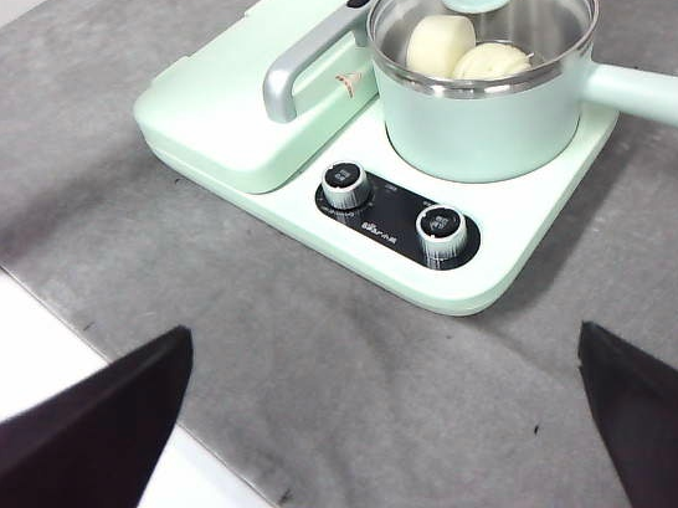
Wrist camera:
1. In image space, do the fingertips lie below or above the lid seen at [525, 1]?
In the picture, the fingertips are below the lid seen at [525, 1].
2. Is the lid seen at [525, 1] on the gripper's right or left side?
Easy: right.
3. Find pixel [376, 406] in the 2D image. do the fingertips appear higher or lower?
The fingertips are higher in the 2D image.
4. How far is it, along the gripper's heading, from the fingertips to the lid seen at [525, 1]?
Around 32.5 centimetres to go.
